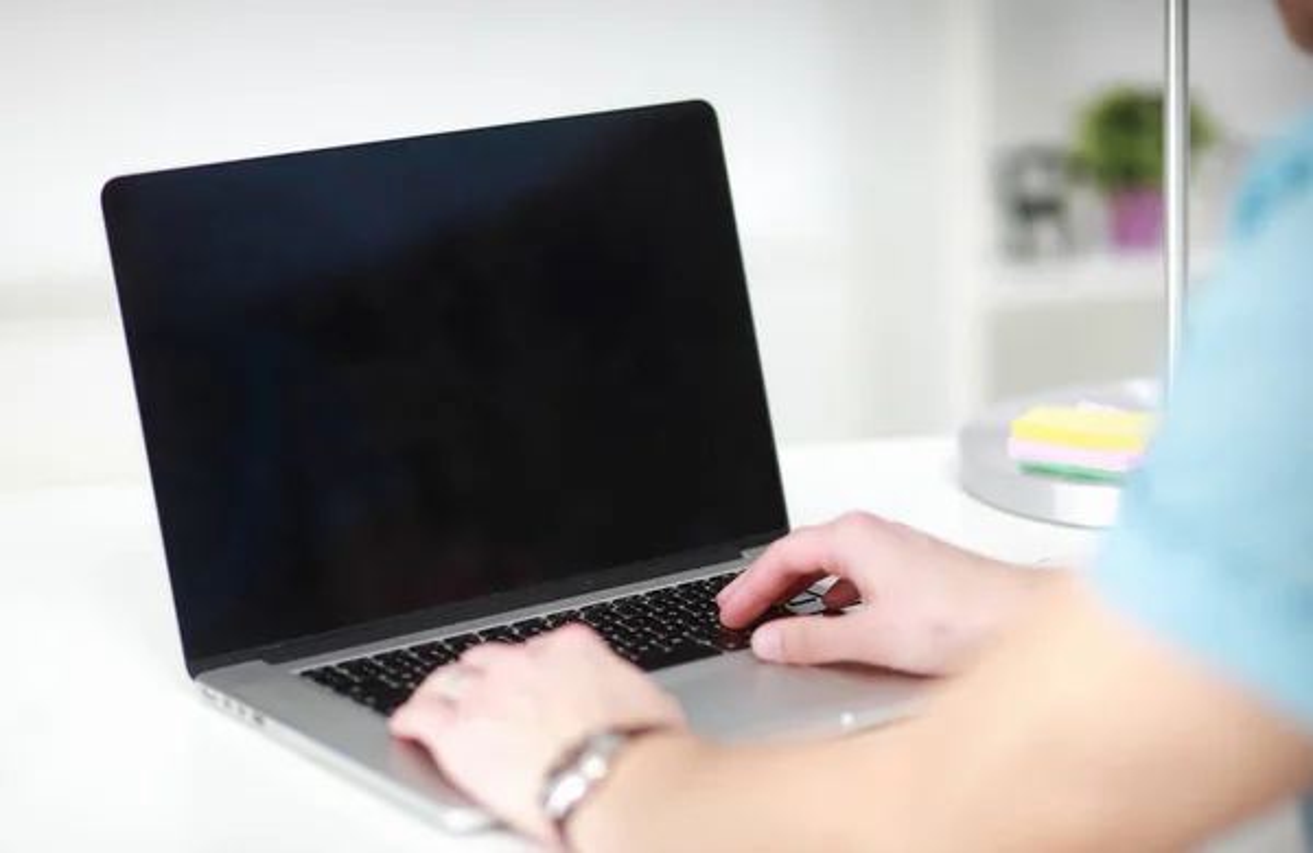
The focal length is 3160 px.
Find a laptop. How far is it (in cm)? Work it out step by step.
Pixel: (462, 425)
Edges: (114, 274), (915, 681)
Span in the image = sqrt((915 - 114)^2 + (681 - 274)^2) = 898 px
Real span ≈ 40.7 cm
Depth = focal length * real span / span in the image = 3160 * 40.7 / 898 = 143.2 cm
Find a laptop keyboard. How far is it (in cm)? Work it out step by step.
Pixel: (616, 620)
Edges: (305, 676), (817, 602)
Span in the image = sqrt((817 - 305)^2 + (676 - 602)^2) = 517 px
Real span ≈ 22.4 cm
Depth = focal length * real span / span in the image = 3160 * 22.4 / 517 = 136.9 cm
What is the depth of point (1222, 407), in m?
0.953
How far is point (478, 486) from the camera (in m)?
1.449
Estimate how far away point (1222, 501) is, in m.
0.950
